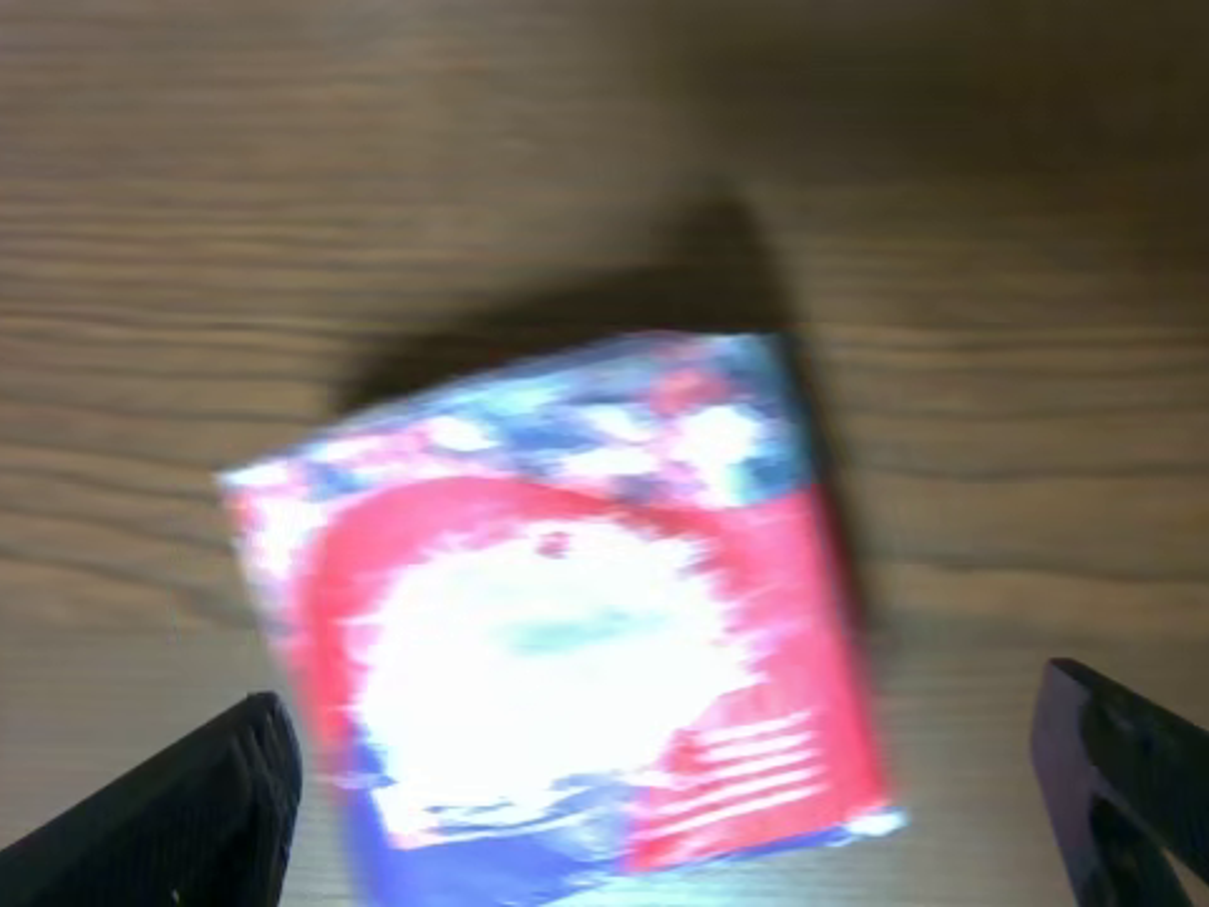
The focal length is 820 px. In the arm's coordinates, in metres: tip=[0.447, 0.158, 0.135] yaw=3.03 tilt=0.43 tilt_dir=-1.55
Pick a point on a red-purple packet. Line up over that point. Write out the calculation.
Red-purple packet: at (540, 563)
Going straight down, the gripper lands at: (666, 608)
Error right in the image ≈ -0.028 m
Error up in the image ≈ 0.009 m
Image right, in the arm's axes = (cos(yaw), sin(yaw)) = (cos(3.03), sin(3.03)) = (-0.994, 0.111)
Image up, in the arm's axes = (-sin(yaw), cos(yaw)) = (-0.111, -0.994)
Move = error right · image right + error up · image up = -0.028 · (-0.994, 0.111) + 0.009 · (-0.111, -0.994) = (0.027, -0.012) m
New position = tip + move = (0.447, 0.158) + (0.027, -0.012) = (0.474, 0.146) m
Length of the move = √(0.027² + (-0.012)²) = 0.030 m
Already lined up (within 0.02 m)? 0.030 ≥ 0.02, so no
